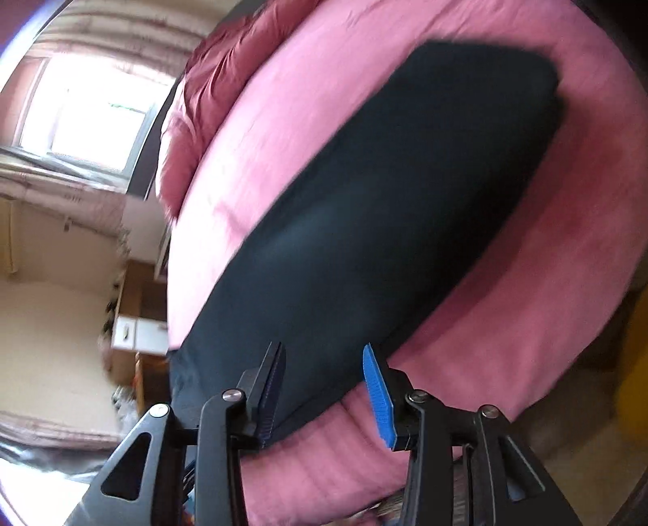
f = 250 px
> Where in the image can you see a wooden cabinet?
(x=134, y=331)
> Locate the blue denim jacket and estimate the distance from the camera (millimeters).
can't see any blue denim jacket
